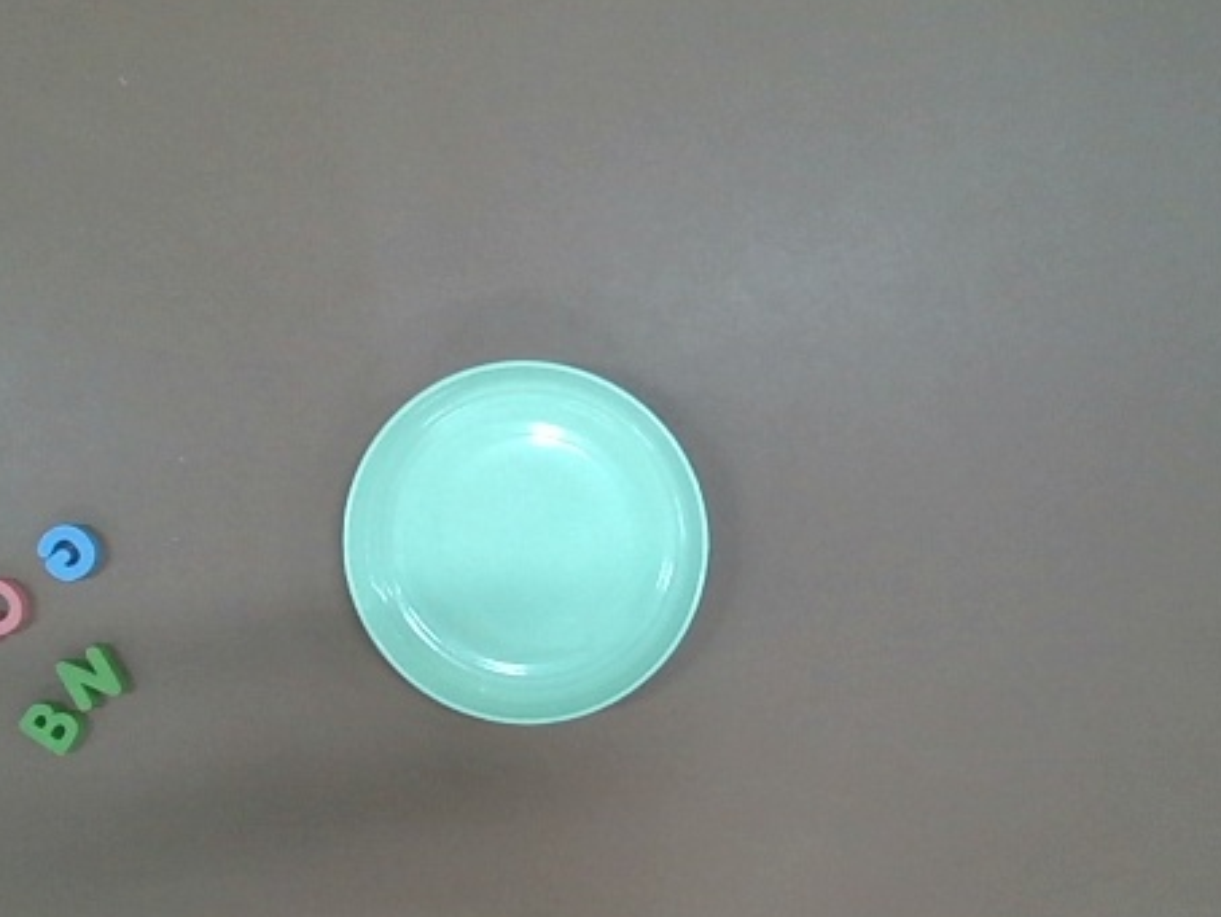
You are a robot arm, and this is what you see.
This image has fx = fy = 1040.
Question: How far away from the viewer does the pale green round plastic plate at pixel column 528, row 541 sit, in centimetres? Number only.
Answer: 58.7

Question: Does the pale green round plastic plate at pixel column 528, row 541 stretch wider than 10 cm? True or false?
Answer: true

